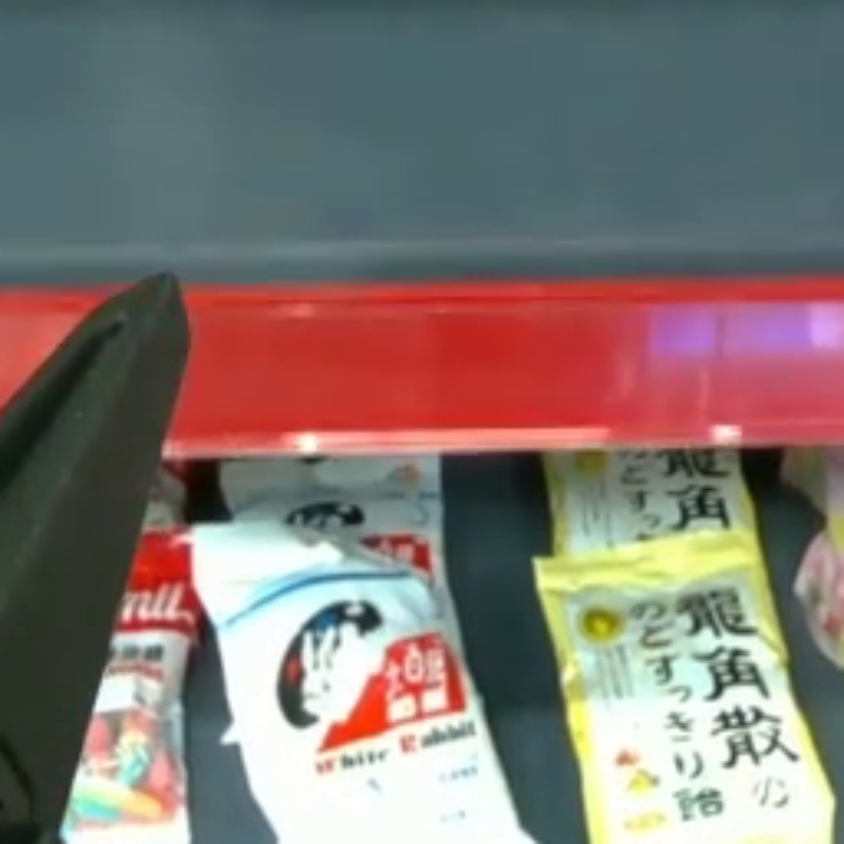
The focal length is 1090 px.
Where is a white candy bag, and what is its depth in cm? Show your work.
Position in the image: (357, 723)
Endpoints: (234, 727), (468, 686)
Size in the image = √((468 − 234)² + (727 − 686)²) = 238 px
Real size ≈ 12.1 cm
Depth = focal length × real size / size in the image = 1090 × 12.1 / 238 = 55.4 cm
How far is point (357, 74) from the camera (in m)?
0.302
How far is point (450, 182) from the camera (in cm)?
26.1
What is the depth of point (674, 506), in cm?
66.9
